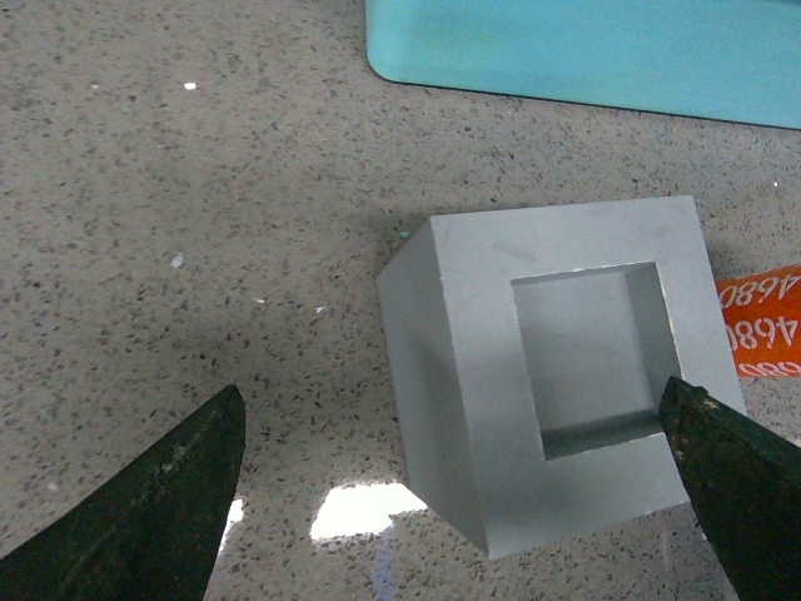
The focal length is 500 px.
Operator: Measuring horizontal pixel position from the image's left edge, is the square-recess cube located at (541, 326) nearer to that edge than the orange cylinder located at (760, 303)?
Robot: Yes.
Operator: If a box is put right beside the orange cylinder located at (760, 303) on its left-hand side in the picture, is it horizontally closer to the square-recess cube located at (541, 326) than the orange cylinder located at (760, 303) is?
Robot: Yes.
